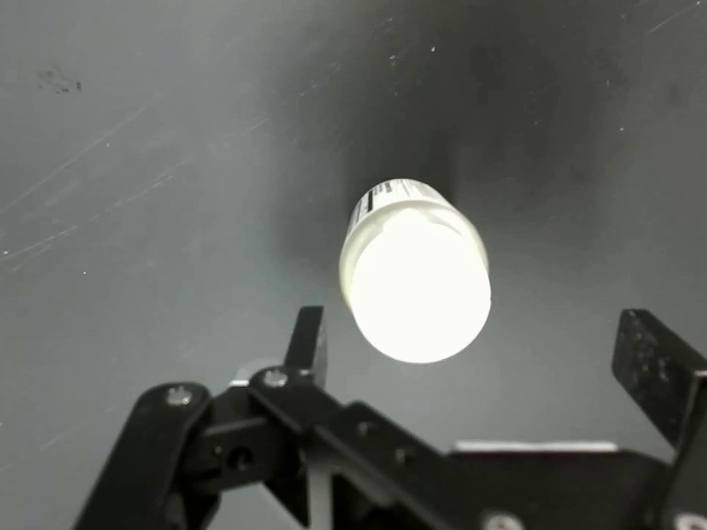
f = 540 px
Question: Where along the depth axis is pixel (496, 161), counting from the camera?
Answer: Depth: 0.251 m.

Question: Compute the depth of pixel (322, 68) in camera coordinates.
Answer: It's roughly 0.242 m from the lens.

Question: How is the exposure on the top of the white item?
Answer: Overexposed and washed out

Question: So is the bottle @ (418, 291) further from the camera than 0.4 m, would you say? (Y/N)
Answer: N

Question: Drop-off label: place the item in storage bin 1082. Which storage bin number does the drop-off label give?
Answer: Bin 1082

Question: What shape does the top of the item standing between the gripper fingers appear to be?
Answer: It appears round.

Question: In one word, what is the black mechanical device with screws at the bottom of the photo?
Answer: Gripper

